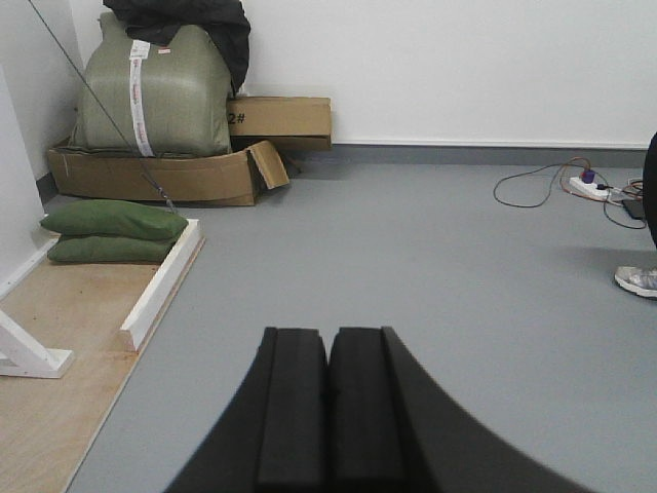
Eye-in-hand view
Q1. Estimate the distance between the camera and point [378, 140].
A1. approx. 2.67 metres

Q2. Of point [534, 403] and point [43, 220], which sits deeper in the scene?
A2. point [43, 220]

Q3. Which sits closer to the camera, point [482, 137] or point [526, 232], in this frame?
A3. point [526, 232]

Q4. What's the range from the camera to point [326, 55]?
A4. approx. 2.48 metres

Q5. How far off is point [88, 289] from whoever took this picture?
A5. approx. 1.69 metres

